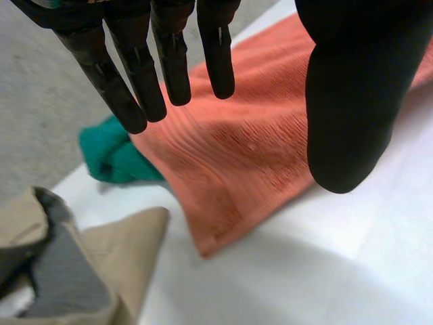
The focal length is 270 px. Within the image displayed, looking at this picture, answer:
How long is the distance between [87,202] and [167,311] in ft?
0.820

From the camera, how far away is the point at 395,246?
0.130 metres

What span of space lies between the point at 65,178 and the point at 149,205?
1.151ft

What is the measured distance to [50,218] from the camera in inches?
13.13

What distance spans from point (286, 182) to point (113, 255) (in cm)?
15.2

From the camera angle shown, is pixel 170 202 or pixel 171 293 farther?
pixel 170 202

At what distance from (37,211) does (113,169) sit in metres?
0.090

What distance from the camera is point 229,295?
153mm

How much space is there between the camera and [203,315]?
0.499ft

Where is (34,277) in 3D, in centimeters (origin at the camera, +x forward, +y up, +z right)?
(22.5, -9.6, -15.6)

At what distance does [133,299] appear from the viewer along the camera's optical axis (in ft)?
0.584

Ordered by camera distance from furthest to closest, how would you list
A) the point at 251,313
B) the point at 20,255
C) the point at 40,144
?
the point at 40,144 → the point at 20,255 → the point at 251,313

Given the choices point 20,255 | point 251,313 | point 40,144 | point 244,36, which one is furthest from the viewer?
point 244,36

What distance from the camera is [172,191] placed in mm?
271

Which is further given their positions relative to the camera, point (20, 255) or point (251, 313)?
point (20, 255)

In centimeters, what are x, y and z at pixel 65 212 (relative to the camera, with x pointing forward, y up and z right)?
(34.1, -6.2, -19.6)

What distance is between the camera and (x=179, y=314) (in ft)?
0.525

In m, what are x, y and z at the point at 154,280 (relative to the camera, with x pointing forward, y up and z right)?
(0.190, -0.083, -0.045)

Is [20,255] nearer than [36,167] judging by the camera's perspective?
Yes

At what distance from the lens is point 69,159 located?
0.535 m

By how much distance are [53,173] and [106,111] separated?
0.546ft

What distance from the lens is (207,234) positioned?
0.622 ft

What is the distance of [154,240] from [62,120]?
418mm
